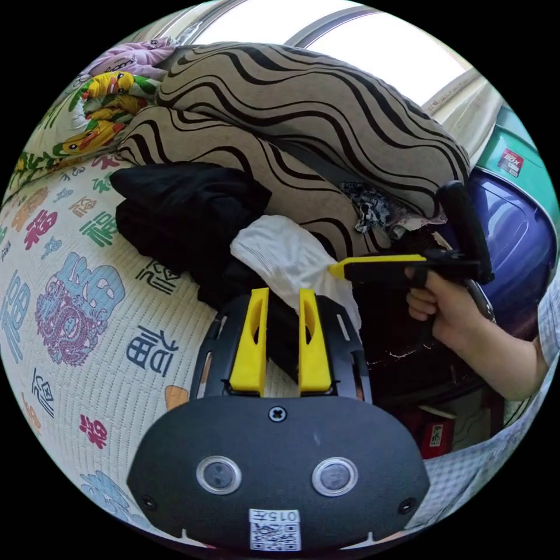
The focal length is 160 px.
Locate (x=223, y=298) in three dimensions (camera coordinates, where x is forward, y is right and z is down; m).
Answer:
(0.223, -0.084, 0.019)

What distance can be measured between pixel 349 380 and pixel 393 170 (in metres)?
0.450

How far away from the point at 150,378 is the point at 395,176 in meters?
0.599

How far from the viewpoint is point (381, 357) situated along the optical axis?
319mm

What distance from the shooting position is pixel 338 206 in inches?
14.83

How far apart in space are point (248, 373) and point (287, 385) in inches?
8.54

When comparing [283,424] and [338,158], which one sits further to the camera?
[338,158]

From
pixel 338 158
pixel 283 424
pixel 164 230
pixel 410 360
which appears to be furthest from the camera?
pixel 338 158

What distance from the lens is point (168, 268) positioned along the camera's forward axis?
23.1 centimetres

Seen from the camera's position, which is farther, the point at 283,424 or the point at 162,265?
the point at 162,265

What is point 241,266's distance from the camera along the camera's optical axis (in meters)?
0.193

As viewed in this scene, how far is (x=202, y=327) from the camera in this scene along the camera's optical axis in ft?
0.720

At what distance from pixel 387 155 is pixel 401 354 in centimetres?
44.8

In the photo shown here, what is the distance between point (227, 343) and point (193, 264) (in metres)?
0.185

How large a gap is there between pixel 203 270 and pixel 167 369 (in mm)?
143

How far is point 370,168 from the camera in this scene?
31.0 cm

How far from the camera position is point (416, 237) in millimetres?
364

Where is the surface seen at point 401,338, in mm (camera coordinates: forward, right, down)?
(290, 256, 114)

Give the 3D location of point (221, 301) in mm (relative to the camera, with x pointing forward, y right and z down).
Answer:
(228, -90, 23)

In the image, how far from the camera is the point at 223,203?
0.172 meters

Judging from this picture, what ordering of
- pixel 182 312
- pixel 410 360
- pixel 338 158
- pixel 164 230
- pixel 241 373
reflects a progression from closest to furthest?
pixel 241 373, pixel 164 230, pixel 182 312, pixel 410 360, pixel 338 158

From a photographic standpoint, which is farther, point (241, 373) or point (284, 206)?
point (284, 206)

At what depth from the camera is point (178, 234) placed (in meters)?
0.180
